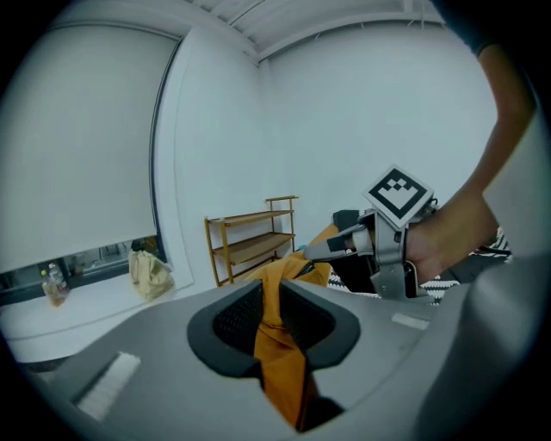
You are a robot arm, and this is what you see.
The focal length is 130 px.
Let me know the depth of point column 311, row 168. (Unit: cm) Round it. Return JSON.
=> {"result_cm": 113}
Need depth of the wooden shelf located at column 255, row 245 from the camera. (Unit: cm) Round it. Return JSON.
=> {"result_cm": 97}
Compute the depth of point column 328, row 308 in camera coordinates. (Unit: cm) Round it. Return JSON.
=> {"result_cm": 6}
